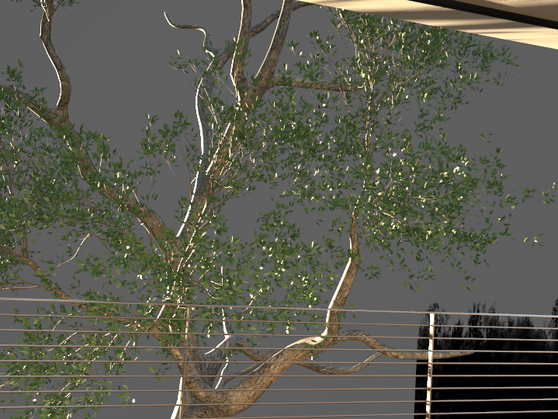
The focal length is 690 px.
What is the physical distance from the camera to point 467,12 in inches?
149

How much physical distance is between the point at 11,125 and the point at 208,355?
5935mm

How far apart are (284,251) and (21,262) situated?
12.6 feet

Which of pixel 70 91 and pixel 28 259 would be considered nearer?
pixel 28 259

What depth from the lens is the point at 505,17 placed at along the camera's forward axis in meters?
3.71

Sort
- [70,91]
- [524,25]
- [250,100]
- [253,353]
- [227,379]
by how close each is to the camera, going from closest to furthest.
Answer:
[524,25]
[70,91]
[250,100]
[253,353]
[227,379]

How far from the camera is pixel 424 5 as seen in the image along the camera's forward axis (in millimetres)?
3754

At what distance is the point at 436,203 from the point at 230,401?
5.51 meters

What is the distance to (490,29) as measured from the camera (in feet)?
13.9

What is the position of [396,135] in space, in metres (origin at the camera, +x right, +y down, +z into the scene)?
(1.28, -0.81, 7.42)

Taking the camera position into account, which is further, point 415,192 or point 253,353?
point 253,353

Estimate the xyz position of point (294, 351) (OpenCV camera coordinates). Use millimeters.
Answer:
(248, 2255, 10979)

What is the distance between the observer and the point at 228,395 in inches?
436

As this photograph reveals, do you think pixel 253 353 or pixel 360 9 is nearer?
pixel 360 9

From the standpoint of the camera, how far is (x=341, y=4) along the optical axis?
4036 millimetres

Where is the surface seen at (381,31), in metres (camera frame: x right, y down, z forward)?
(1.10, -1.90, 7.22)

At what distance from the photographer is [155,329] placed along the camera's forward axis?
391 inches

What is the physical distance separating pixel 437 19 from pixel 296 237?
4.34 meters

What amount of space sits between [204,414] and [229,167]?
17.3 feet

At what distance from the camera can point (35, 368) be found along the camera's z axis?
23.5ft

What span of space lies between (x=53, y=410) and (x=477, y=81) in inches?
253

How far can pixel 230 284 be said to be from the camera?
7175mm

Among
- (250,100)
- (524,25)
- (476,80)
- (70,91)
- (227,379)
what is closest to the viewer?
(524,25)
